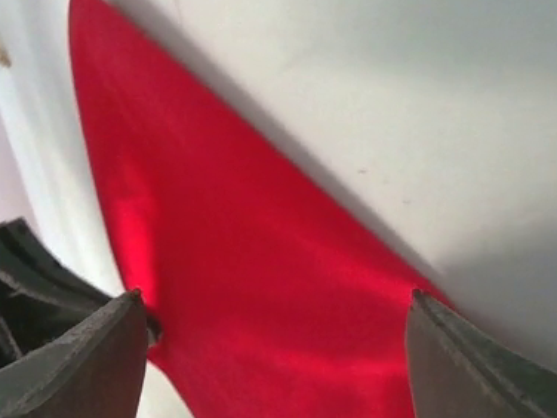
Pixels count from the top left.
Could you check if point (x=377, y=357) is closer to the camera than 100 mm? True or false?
False.
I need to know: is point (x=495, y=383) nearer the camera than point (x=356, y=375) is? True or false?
True.
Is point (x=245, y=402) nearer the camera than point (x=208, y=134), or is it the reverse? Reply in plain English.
Looks like point (x=208, y=134).
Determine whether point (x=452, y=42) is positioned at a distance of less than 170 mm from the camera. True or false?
True.
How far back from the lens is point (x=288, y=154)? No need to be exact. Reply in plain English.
Depth: 185 mm.
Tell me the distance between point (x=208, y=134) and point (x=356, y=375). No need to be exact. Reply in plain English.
I'd say 93 mm.
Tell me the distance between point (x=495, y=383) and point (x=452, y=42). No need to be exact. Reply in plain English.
I get 62 mm.
